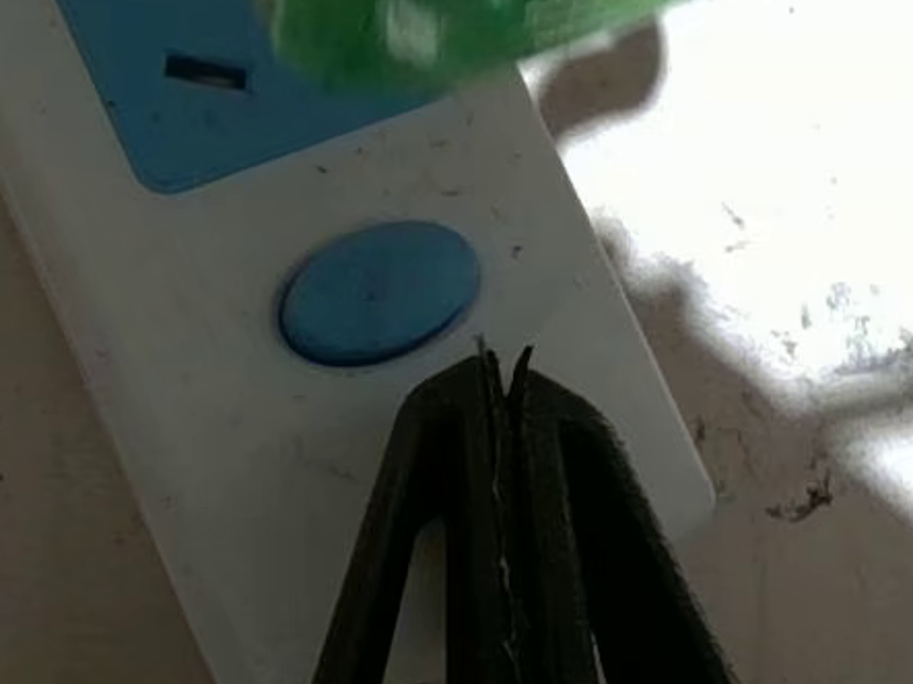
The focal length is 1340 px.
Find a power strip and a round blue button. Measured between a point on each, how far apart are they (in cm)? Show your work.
Power strip: at (205, 336), depth ≈ 13.7 cm
Round blue button: at (380, 289), depth ≈ 14.4 cm
Difference in the image plane ≈ 1.9 cm
Depth difference = 14.4 - 13.7 = 0.7 cm
Distance = sqrt(difference in the image plane^2 + depth difference^2) = sqrt(1.9^2 + 0.7^2) = 2.0 cm
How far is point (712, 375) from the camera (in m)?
0.171
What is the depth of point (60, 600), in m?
0.135
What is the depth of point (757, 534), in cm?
17.0
